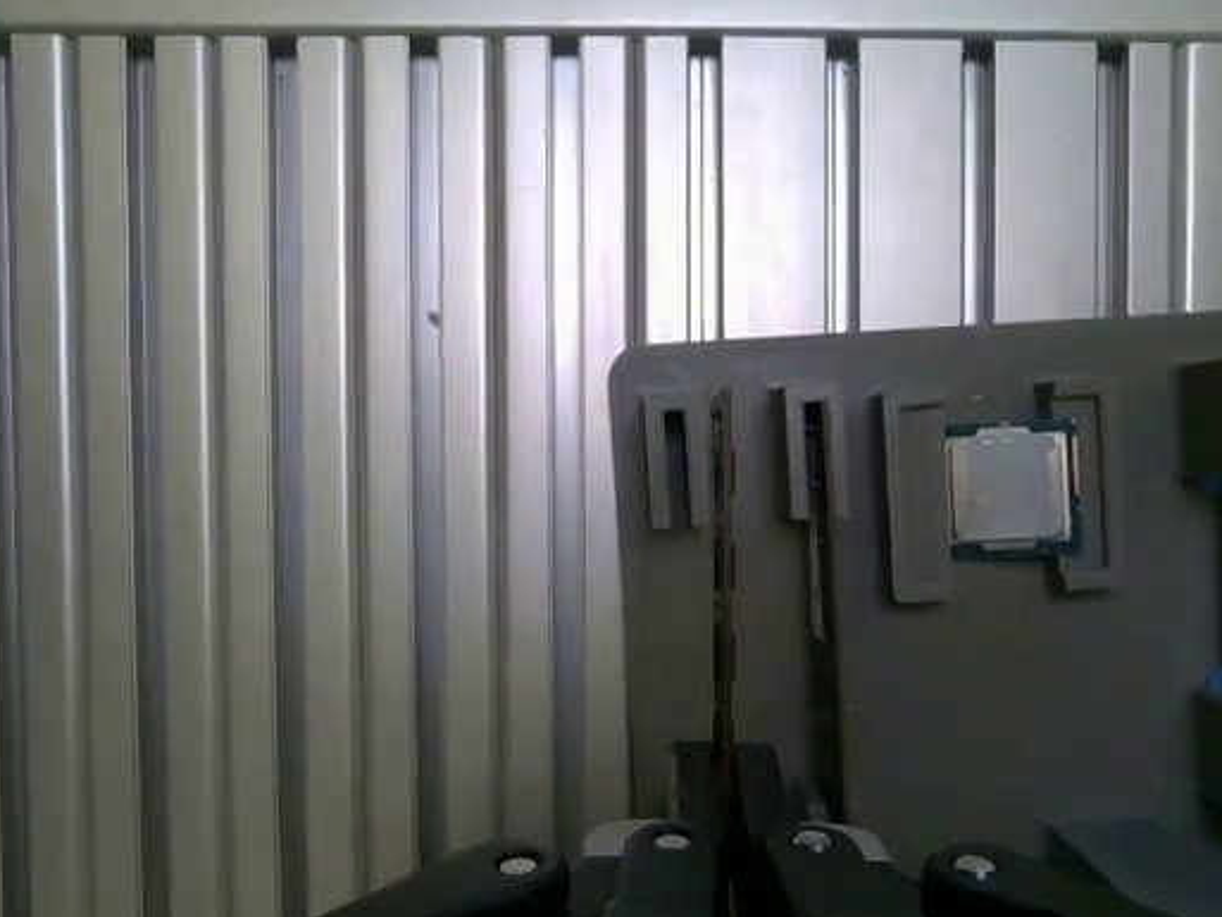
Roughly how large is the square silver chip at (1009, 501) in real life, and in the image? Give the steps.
Actual size ≈ 3.4 cm
Edge pixels: (1009, 425), (1009, 551)
Size in pixels = 551 - 425 = 126 px
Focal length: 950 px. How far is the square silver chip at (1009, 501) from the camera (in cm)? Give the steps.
Depth = focal length * actual size / size in pixels = 950 * 3.4 / 126 = 25.6 cm
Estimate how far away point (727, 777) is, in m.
0.14
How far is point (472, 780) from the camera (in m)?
0.27
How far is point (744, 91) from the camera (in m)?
0.26
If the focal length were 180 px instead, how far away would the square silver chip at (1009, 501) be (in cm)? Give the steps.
Depth = focal length * actual size / size in pixels = 180 * 3.4 / 126 = 4.9 cm
